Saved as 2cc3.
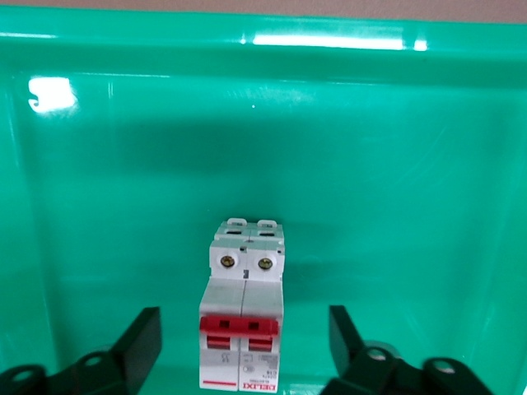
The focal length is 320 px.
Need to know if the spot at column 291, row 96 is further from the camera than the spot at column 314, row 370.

No.

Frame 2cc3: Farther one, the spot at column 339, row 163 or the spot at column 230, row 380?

The spot at column 339, row 163 is deeper.

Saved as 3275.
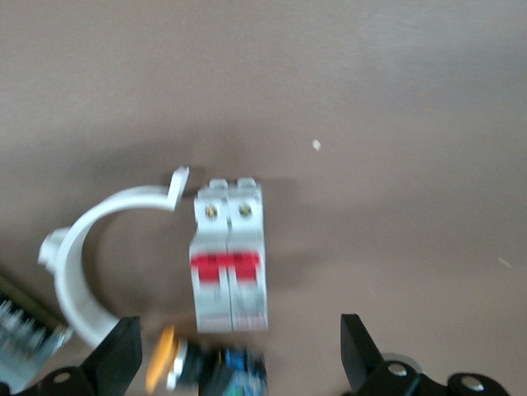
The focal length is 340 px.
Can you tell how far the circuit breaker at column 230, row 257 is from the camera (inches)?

It's roughly 6.2in from the lens.

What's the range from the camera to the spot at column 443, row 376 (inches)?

I'd estimate 10.3in.

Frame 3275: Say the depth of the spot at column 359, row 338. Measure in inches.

Approximately 4.9in.

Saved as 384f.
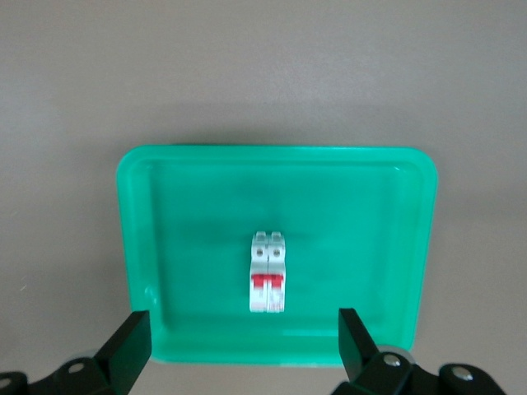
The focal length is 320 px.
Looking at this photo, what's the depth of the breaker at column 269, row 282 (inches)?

The depth is 12.2in.

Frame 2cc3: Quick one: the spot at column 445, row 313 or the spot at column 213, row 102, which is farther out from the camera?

the spot at column 445, row 313

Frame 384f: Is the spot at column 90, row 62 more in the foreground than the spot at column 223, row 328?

Yes.

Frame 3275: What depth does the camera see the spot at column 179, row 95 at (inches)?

Roughly 7.9in from the viewpoint.

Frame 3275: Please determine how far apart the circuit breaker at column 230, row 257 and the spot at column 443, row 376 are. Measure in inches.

8.6in or so.

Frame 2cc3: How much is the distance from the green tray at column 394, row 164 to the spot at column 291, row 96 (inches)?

I'd say 2.7in.

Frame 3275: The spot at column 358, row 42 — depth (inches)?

Estimated at 7.6in.

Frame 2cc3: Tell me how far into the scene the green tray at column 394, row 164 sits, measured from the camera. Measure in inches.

6.9in or so.

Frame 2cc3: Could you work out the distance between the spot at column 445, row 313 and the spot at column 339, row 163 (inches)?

About 4.8in, straight-line.

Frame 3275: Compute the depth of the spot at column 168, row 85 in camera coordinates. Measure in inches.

7.8in from the camera.

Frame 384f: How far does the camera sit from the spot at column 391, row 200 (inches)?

It's about 13.8in away.

